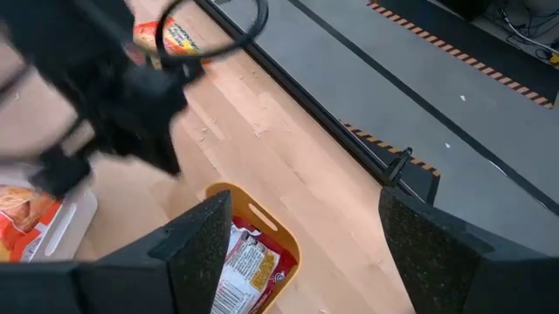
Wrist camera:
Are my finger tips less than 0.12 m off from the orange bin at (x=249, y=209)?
No
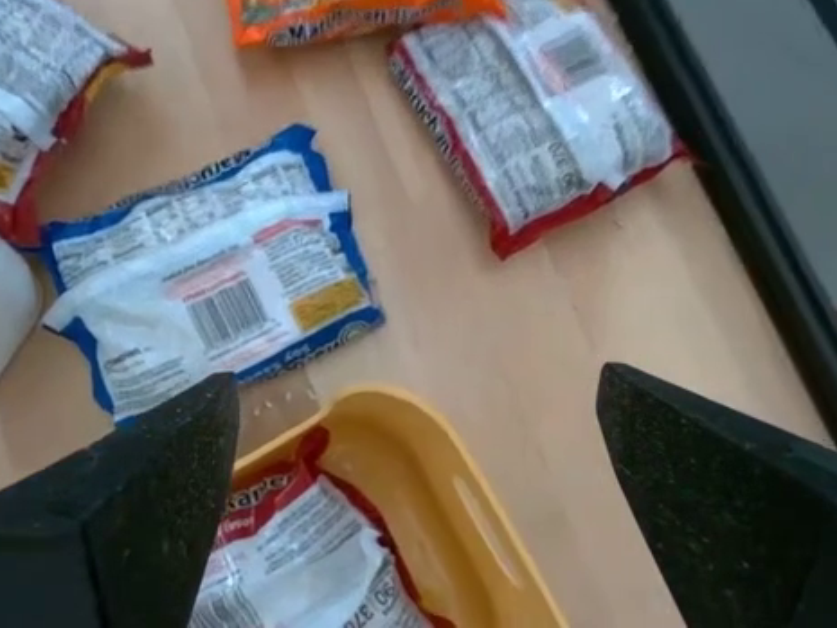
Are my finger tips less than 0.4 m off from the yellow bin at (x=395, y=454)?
Yes
